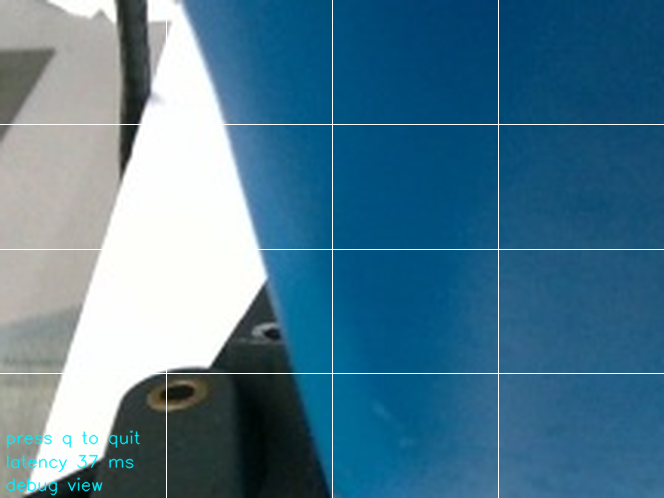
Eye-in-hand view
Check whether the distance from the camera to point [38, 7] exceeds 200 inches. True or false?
False.

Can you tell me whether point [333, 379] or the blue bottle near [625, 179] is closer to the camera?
The blue bottle near [625, 179].

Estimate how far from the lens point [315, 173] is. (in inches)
About 1.8 inches.

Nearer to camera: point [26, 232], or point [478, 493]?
Point [478, 493].

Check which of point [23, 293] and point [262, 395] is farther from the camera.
Point [23, 293].

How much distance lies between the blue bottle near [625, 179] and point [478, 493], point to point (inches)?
About 1.5 inches.

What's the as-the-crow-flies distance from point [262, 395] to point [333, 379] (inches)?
About 1.0 inches.

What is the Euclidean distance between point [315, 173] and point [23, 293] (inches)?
About 49.5 inches.

